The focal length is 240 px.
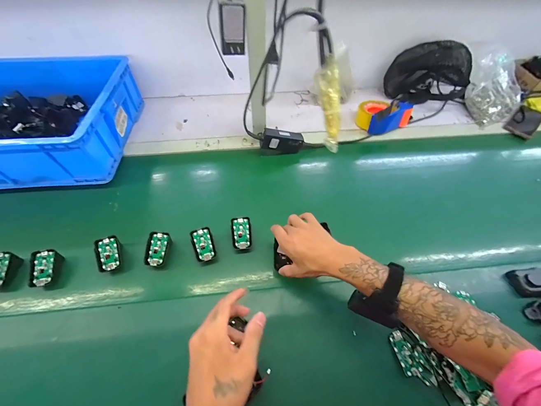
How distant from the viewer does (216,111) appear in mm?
791

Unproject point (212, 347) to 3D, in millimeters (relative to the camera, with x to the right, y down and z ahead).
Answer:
(-62, 155, 253)

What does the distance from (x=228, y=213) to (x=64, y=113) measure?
22.11 inches

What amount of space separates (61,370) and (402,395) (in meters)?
0.58

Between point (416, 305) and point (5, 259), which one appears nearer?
point (416, 305)

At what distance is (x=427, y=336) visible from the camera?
1.013ft

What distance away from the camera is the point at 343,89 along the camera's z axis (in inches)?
32.13

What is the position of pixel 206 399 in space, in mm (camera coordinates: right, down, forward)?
(-64, 196, 235)

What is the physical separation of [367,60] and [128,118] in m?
0.85

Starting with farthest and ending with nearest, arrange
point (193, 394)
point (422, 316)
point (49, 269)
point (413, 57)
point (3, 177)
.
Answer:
point (413, 57) → point (3, 177) → point (49, 269) → point (422, 316) → point (193, 394)

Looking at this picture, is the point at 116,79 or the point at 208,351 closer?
the point at 208,351

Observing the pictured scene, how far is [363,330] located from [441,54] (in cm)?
87.3

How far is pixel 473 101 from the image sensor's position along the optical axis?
2.606 ft

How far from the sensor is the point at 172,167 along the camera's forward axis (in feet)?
2.15

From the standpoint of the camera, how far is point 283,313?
1.538ft

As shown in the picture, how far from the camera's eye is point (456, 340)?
0.29 metres

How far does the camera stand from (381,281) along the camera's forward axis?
33.4cm

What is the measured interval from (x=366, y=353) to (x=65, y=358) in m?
0.53

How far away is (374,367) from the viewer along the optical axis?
427 mm

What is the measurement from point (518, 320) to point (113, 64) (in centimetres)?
117.1

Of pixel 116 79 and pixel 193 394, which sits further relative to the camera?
pixel 116 79

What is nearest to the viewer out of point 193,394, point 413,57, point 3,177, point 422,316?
point 193,394

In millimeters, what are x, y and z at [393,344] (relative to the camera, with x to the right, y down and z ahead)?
(218, 250, 416)
